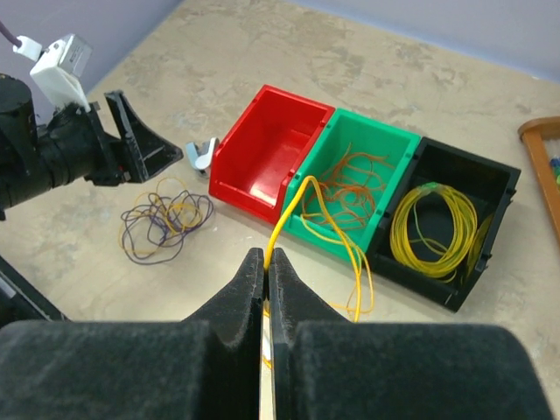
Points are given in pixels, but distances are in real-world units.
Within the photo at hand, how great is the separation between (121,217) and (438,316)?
1.584ft

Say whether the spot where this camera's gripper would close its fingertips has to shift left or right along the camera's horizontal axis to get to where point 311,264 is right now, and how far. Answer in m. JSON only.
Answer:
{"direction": "right", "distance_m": 0.047}

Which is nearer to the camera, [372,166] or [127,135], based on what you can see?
[127,135]

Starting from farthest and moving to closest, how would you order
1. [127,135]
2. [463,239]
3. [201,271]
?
1. [201,271]
2. [463,239]
3. [127,135]

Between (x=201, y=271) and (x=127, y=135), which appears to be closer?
(x=127, y=135)

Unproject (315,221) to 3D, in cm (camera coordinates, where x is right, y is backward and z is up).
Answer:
(4.9, -53.6, -1.7)

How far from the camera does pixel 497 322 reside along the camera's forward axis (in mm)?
455

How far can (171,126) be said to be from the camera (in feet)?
2.19

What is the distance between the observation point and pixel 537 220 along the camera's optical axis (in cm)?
50.2

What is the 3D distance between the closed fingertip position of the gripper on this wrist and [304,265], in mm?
378

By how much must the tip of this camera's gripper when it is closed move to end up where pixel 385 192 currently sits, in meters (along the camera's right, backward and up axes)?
(0.133, -0.317, 0.039)

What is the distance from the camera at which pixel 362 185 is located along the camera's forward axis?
1.818 ft

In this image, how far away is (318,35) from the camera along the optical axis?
28.29 inches

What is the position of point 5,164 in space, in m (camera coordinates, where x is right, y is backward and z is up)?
(-0.239, -0.322, 0.039)

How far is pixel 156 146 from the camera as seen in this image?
0.45 m

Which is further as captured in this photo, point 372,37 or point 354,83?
point 372,37

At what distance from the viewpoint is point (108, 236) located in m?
0.59

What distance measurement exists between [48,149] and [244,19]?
55.0 cm

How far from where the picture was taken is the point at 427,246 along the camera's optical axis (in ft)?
1.61

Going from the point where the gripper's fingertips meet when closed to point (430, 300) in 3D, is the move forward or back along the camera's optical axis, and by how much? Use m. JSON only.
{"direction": "forward", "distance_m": 0.303}

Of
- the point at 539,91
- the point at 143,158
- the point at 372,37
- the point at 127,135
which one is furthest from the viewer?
the point at 372,37

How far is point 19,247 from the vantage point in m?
0.60

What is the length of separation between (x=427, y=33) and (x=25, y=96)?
2.049 feet

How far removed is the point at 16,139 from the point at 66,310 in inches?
12.75

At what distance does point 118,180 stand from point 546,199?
527mm

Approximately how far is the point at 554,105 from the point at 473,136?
0.430 ft

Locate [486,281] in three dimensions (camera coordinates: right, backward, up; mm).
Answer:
(259, -478, -89)
